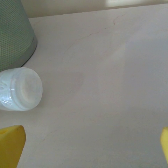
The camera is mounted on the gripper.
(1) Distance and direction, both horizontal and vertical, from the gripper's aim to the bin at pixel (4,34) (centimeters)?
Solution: Left: 14.4 cm; up: 4.4 cm.
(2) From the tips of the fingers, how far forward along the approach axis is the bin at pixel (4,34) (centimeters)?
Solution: 16.3 cm.
